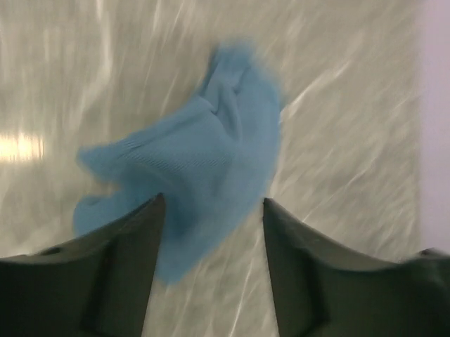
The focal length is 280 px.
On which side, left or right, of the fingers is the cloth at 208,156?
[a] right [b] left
[b]
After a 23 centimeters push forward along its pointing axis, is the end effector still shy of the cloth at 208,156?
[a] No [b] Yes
[a]
